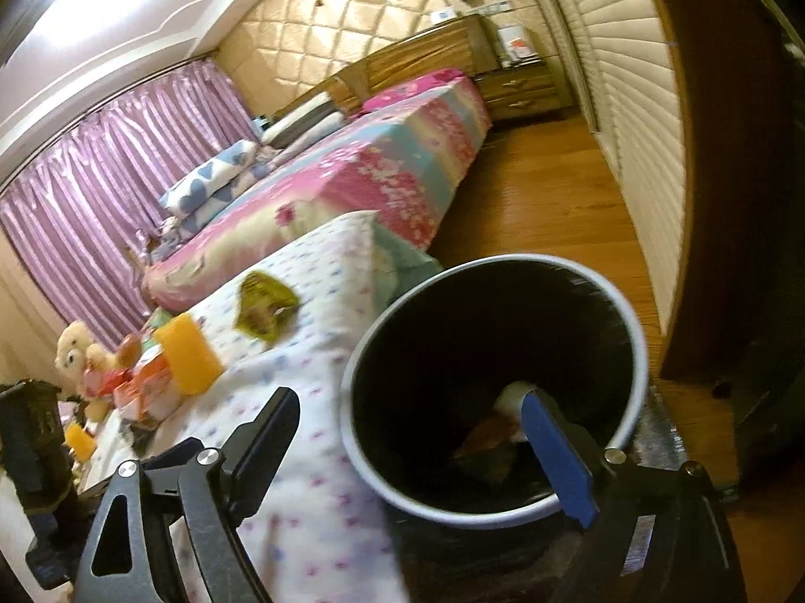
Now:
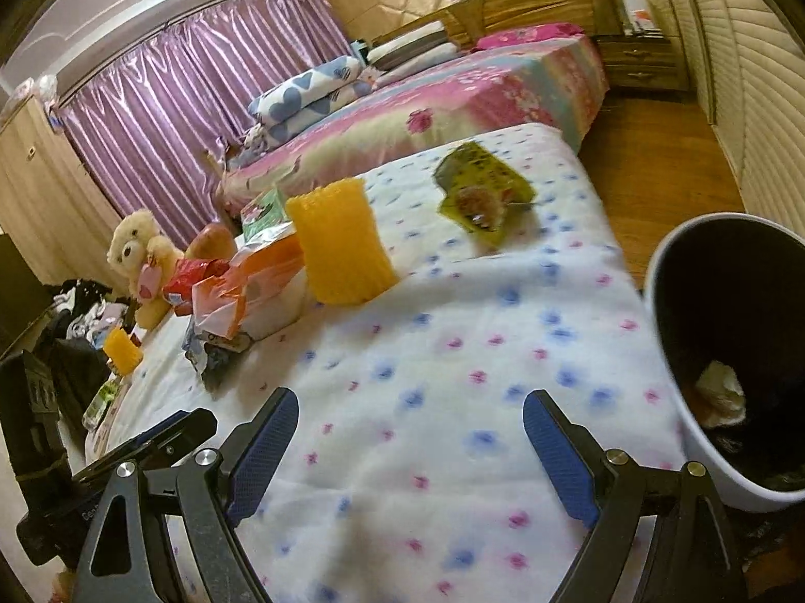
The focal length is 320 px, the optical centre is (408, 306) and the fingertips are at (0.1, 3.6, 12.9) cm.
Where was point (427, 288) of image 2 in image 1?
[229, 379]
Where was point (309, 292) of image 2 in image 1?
[181, 387]
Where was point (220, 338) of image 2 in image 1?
[138, 422]
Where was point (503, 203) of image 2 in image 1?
[270, 313]
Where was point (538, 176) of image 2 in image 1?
[315, 276]
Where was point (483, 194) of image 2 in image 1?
[256, 311]
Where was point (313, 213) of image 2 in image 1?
[167, 341]
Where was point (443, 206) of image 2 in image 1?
[238, 322]
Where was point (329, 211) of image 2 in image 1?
[174, 339]
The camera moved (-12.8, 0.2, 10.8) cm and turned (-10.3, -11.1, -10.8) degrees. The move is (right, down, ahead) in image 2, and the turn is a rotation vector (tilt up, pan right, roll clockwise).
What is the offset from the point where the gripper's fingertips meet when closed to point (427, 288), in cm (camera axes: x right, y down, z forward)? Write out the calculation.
Same point in image 1: (229, 379)
Lens distortion: too large to triangulate
Depth ≈ 19.3 cm
Right of the camera = (x − centre x) × depth / focal length = (427 − 408) × 19.3 / 320 = 1.1 cm
Down from the camera = (y − centre y) × depth / focal length = (288 − 306) × 19.3 / 320 = -1.1 cm
Offset = (right, down, depth) − fingertips = (1.1, -1.1, 19.3) − (0.1, 3.6, 12.9) = (1.0, -4.7, 6.4) cm
Between the fingers? no
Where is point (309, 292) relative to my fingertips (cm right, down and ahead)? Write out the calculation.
Same point in image 1: (181, 387)
Lens distortion: too large to triangulate
Depth ≈ 24.1 cm
Right of the camera ≈ -7.7 cm
Down from the camera ≈ -1.1 cm
Offset = (right, down, depth) − fingertips = (-7.7, -1.1, 24.1) − (0.1, 3.6, 12.9) = (-7.8, -4.7, 11.2) cm
Between the fingers? no
